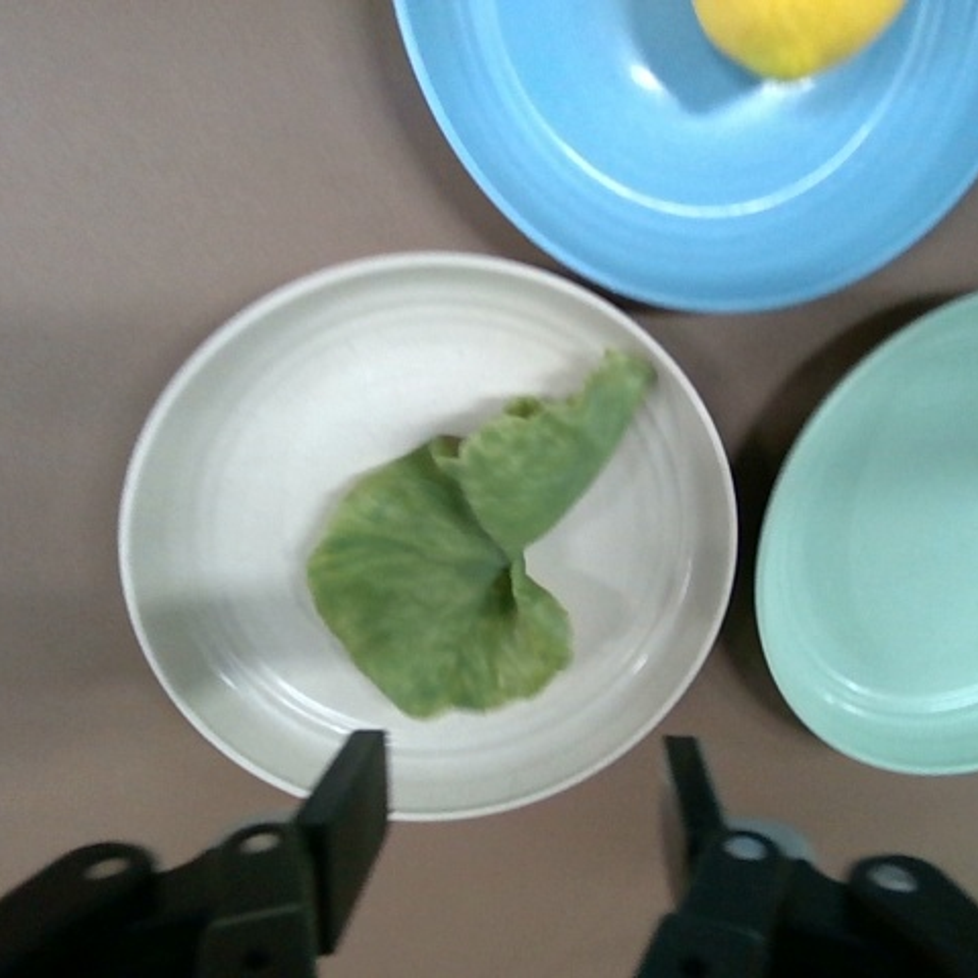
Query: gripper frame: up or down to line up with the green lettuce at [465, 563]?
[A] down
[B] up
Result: B
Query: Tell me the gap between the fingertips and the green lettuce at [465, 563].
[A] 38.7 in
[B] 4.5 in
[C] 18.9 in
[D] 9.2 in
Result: B
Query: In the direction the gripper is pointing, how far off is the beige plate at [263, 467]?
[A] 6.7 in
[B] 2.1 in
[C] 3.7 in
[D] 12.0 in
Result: C
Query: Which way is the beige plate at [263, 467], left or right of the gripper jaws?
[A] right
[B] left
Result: B
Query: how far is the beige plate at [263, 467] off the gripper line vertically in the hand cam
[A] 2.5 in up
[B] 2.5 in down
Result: A
